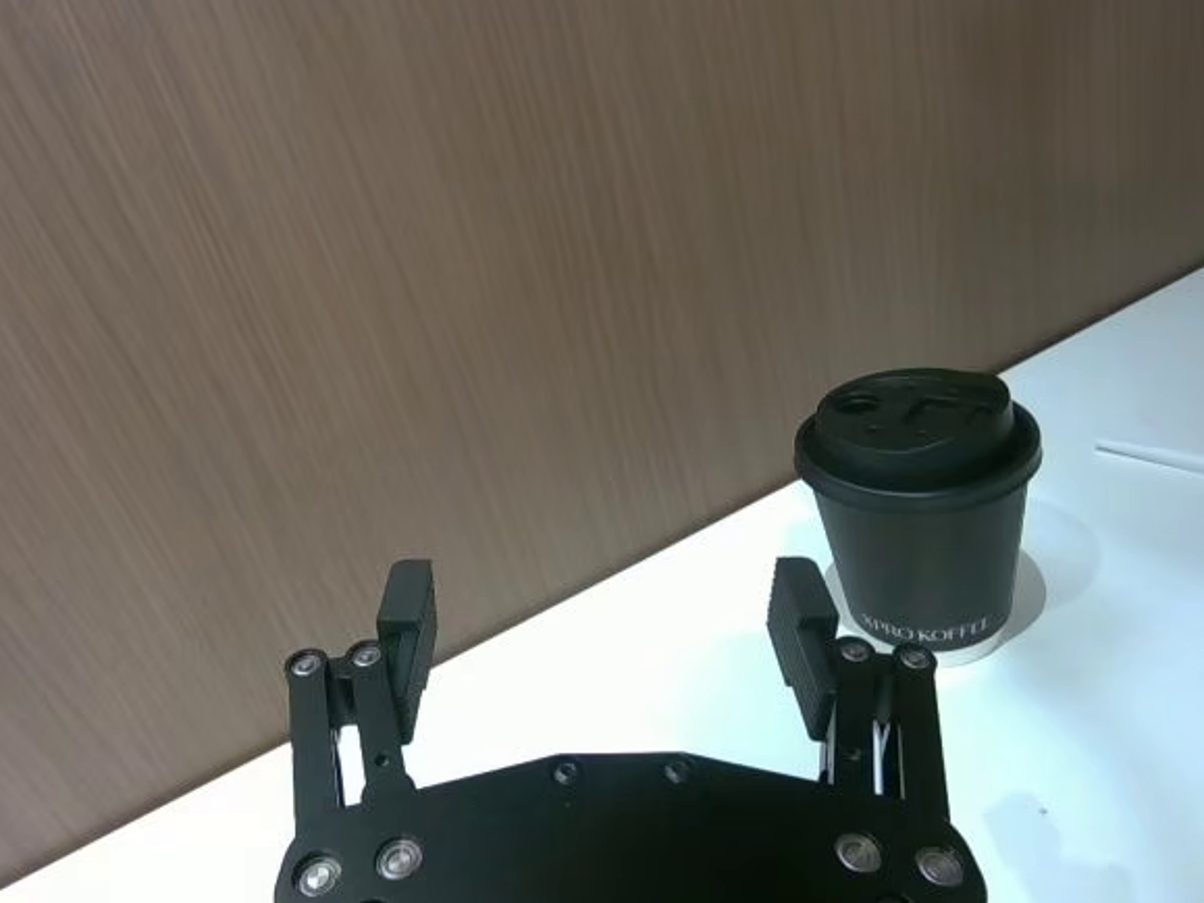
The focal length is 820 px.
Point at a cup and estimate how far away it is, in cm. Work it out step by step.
Pixel: (920, 460)
Edge pixels: (811, 485), (1021, 527)
Span in the image = sqrt((1021 - 811)**2 + (527 - 485)**2) = 214 px
Actual span ~ 8.0 cm
Distance from the camera = focal length * actual span / span in the image = 820 * 8.0 / 214 = 30.7 cm
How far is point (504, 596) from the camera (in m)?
0.432
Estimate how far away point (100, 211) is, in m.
0.306
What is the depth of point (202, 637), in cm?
37.1
